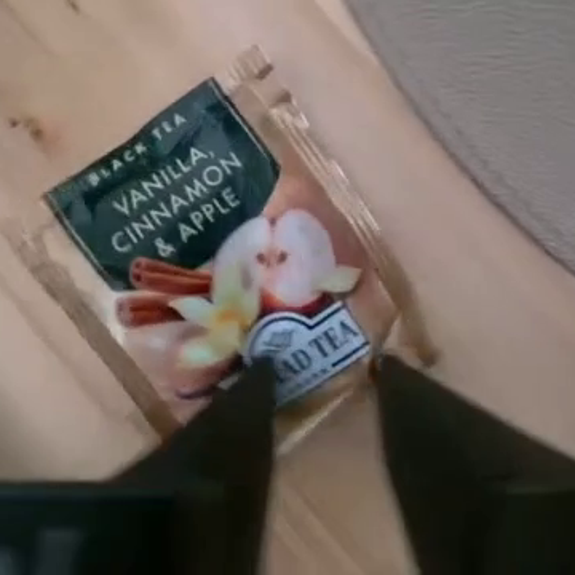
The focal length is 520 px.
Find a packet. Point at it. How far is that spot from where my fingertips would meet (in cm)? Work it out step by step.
Where the fingertips would meet: at (328, 382), depth ≈ 11.0 cm
Packet: at (203, 249), depth ≈ 9.7 cm
Forward = object depth - fingertip depth = 9.7 - 11.0 = -1.3 cm
Right of the fingertips ≈ -2.5 cm
Down from the fingertips ≈ -2.7 cm
Distance = sqrt(forward^2 + right^2 + down^2) = sqrt((-1.3)^2 + (-2.5)^2 + (-2.7)^2) = 3.9 cm
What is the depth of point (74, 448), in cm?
10.9
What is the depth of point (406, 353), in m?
0.098
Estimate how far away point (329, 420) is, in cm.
9.8
